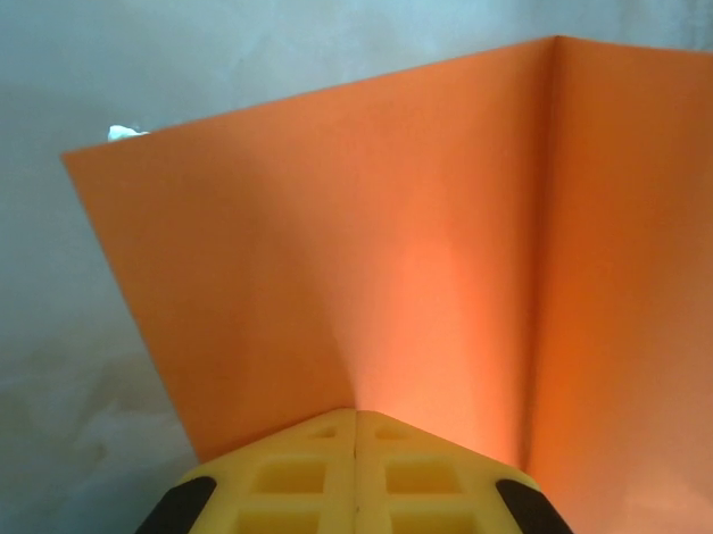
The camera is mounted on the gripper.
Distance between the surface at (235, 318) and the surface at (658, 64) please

around 0.080 m

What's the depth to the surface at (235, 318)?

around 0.066 m

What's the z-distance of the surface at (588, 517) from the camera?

around 0.114 m

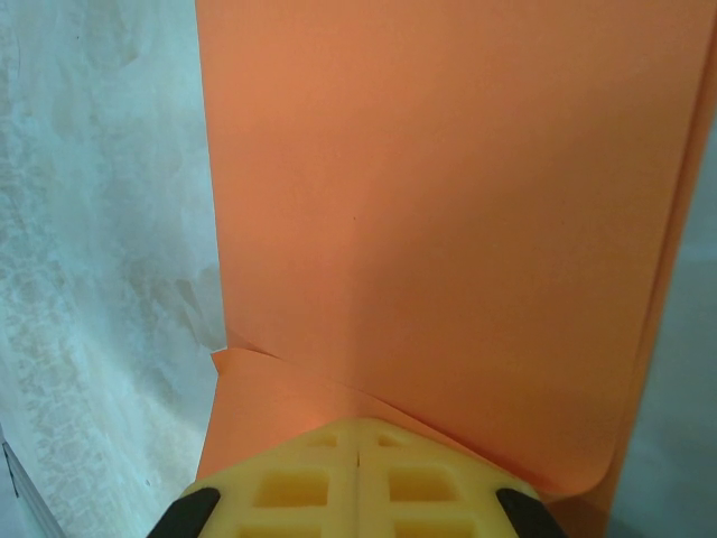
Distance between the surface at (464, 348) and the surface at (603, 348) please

around 0.021 m

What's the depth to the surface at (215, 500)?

around 0.061 m

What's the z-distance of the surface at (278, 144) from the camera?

around 0.090 m

